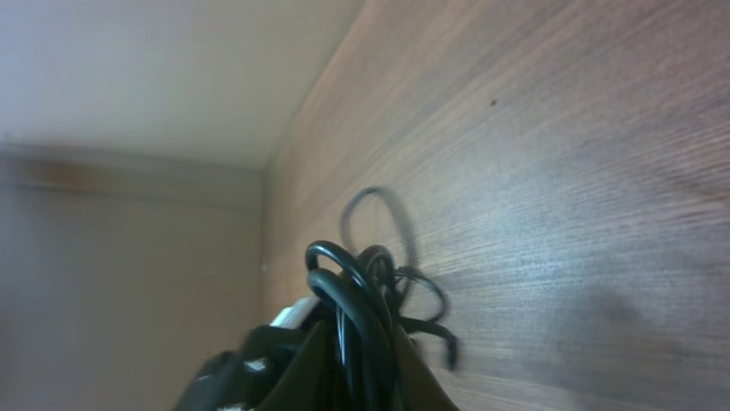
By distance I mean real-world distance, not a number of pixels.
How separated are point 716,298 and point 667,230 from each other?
0.034 m

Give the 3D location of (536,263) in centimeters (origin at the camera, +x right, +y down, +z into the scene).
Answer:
(11.5, 3.8, 24.2)

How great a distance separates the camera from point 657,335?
179 mm

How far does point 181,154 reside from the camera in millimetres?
921

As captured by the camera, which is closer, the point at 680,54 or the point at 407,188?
the point at 680,54

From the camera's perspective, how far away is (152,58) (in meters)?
0.597

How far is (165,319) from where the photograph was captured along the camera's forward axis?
0.851m

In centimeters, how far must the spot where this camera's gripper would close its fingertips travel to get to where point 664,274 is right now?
17.0

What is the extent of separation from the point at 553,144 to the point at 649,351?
126 mm

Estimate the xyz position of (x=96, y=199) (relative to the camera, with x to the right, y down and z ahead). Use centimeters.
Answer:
(-62.5, -1.3, 86.5)

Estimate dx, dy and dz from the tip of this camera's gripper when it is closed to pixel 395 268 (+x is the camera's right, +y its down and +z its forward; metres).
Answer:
(0.037, 0.034, 0.302)

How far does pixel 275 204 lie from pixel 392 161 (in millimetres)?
527

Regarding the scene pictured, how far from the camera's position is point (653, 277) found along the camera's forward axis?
7.21 inches

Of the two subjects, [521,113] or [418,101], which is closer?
[521,113]

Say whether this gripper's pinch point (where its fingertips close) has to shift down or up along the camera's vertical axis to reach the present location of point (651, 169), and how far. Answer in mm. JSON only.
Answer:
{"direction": "up", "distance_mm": 53}

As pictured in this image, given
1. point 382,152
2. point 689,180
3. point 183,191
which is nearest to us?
point 689,180

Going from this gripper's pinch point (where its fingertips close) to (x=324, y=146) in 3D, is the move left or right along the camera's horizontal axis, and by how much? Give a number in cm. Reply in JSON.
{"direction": "left", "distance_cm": 6.1}

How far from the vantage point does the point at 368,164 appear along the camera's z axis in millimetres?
469

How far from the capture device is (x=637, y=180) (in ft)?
0.631

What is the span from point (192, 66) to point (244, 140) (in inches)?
10.27

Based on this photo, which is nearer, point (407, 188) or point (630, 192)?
point (630, 192)

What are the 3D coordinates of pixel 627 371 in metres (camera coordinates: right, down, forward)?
(0.138, 0.087, 0.190)

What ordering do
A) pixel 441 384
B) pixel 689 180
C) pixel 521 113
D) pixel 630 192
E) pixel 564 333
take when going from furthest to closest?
pixel 441 384 → pixel 521 113 → pixel 564 333 → pixel 630 192 → pixel 689 180

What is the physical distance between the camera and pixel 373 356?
0.078 metres

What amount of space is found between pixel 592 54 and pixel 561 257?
0.405 feet

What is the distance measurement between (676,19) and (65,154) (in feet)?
3.581

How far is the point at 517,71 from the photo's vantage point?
0.880 ft
